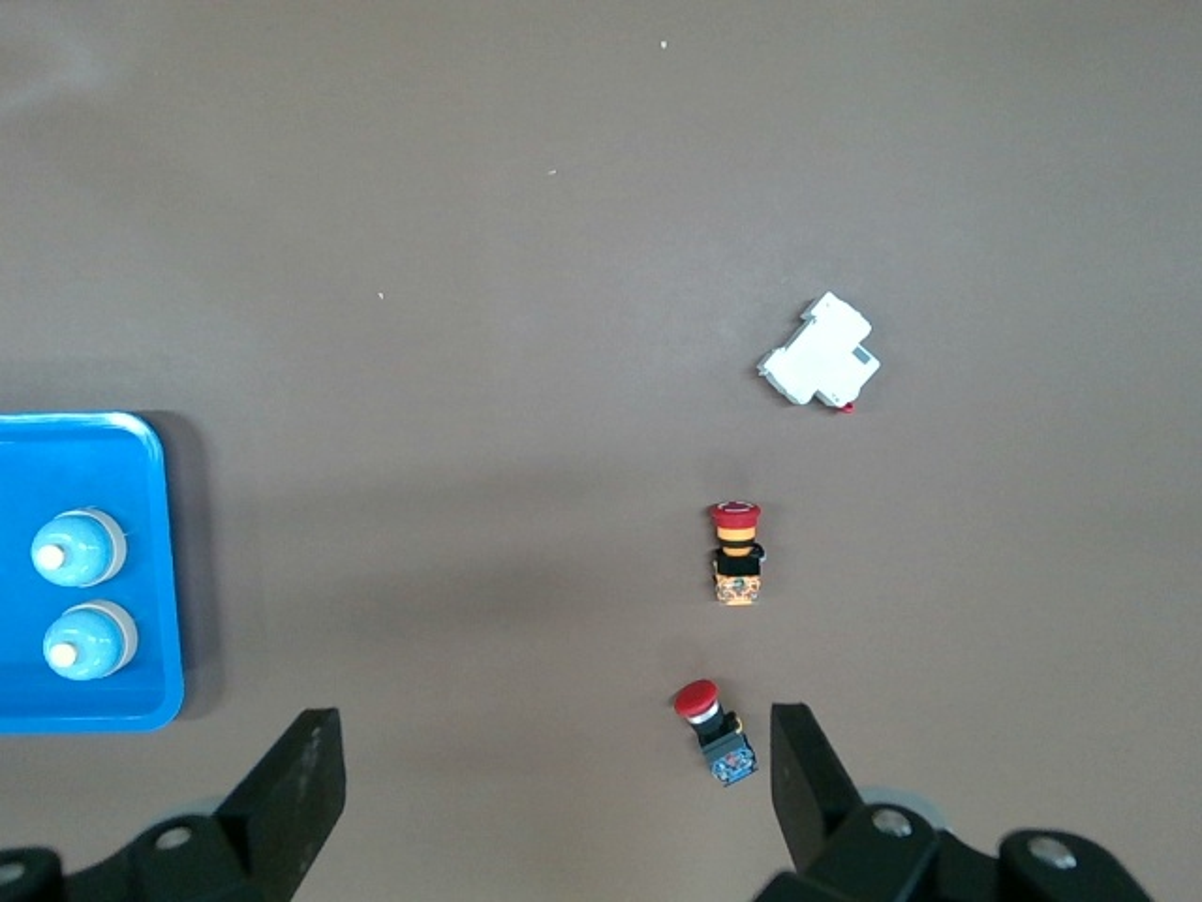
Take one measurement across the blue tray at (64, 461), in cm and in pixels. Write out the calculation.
True span ≈ 26.2 cm
Edges: (92, 414), (92, 731)
Apparent span = 731 − 414 = 317 px
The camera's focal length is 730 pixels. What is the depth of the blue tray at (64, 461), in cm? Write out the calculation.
Distance from the camera = focal length × true span / apparent span = 730 × 26.2 / 317 = 60.3 cm
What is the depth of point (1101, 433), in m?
0.57
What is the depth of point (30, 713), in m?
0.60
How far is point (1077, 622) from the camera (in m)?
0.59
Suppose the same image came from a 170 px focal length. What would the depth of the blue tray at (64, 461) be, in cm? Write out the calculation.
Distance from the camera = focal length × true span / apparent span = 170 × 26.2 / 317 = 14.1 cm
